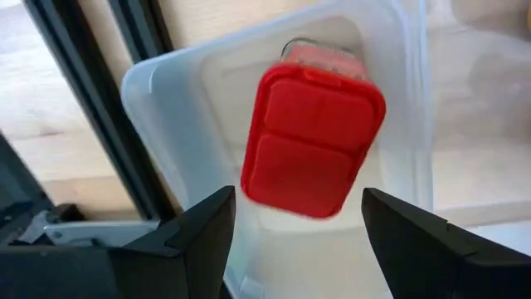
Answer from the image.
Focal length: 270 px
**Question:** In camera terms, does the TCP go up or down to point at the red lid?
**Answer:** up

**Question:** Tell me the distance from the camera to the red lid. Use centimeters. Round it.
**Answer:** 10

